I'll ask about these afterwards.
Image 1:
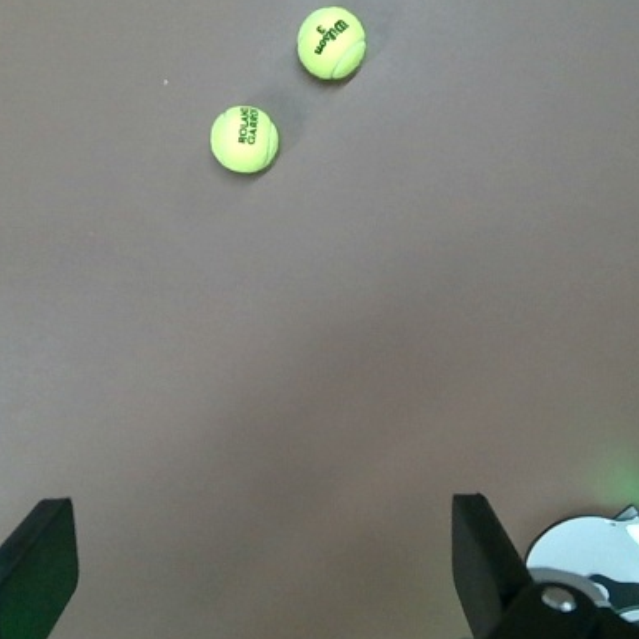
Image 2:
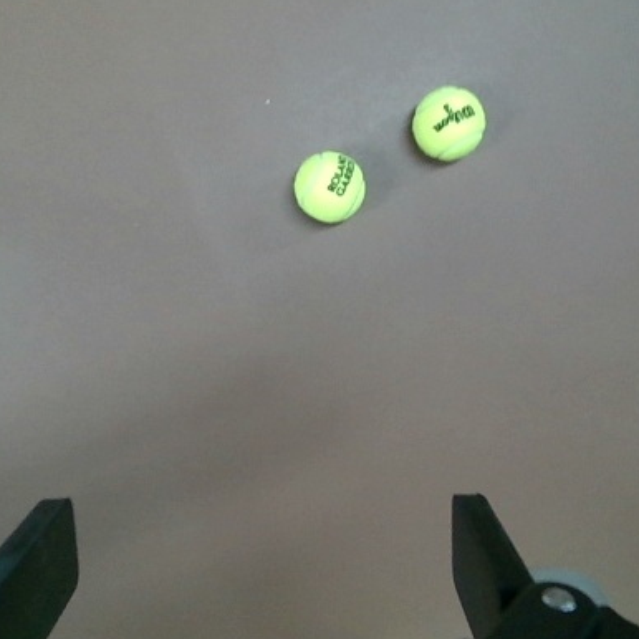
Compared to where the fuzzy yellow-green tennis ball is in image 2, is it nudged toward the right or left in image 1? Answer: Left
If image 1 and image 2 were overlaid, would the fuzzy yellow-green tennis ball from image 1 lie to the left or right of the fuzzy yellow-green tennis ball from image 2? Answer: Left
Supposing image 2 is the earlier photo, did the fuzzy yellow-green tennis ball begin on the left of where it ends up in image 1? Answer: No
